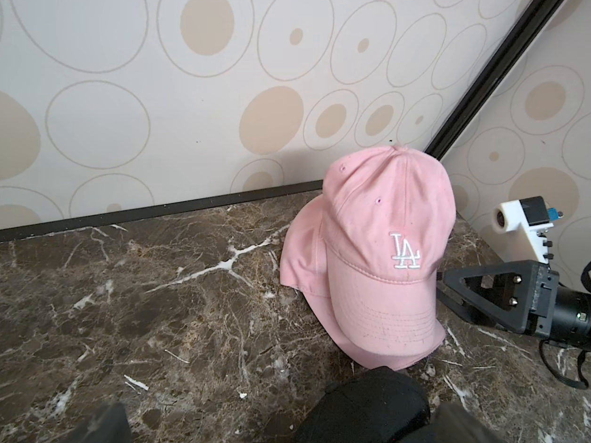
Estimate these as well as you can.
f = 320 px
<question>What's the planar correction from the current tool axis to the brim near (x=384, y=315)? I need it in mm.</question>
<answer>114mm to the right / 135mm down</answer>
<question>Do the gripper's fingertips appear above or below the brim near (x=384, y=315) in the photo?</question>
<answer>below</answer>
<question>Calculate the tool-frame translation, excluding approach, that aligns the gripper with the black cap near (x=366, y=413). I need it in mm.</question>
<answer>75mm to the right / 161mm down</answer>
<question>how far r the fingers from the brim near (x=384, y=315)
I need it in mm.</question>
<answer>approx. 272mm</answer>
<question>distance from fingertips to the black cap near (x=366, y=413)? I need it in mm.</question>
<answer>approx. 213mm</answer>
